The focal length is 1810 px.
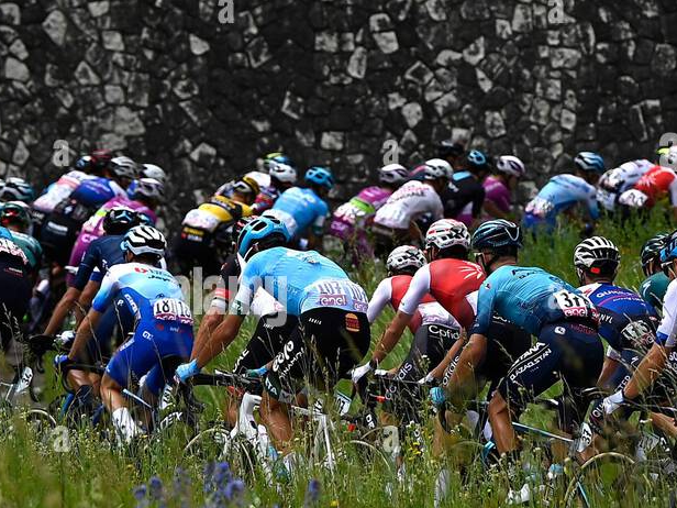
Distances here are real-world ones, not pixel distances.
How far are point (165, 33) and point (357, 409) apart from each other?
1477cm

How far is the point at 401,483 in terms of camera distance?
900 centimetres

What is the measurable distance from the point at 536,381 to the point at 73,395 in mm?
3407

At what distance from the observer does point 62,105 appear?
26.7 m

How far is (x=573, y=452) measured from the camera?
11.3m

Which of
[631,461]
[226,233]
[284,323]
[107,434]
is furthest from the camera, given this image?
[226,233]

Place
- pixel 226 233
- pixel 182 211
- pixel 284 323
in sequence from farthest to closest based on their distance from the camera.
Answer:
pixel 182 211
pixel 226 233
pixel 284 323

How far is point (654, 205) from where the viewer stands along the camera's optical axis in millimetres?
21987

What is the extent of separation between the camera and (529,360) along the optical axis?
466 inches

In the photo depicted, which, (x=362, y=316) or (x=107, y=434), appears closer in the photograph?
(x=107, y=434)

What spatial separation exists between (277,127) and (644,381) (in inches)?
651

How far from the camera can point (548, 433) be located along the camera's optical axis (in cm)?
1161

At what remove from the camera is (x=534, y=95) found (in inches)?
1103

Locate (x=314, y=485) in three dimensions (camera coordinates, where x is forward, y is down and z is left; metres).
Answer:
(8.57, 1.10, 0.11)

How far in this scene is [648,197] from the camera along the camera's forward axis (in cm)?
2200

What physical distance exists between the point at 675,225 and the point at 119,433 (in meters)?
12.2

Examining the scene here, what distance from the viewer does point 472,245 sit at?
14.0 meters

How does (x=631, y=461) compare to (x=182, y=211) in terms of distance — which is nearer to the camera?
(x=631, y=461)

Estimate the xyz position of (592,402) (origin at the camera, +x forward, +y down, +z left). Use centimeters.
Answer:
(1157, 94, -161)

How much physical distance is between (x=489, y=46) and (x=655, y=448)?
59.7 ft

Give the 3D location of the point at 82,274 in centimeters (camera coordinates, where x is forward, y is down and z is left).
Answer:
(1538, 17, 218)

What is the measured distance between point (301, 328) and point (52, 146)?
1481 cm

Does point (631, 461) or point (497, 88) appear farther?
point (497, 88)
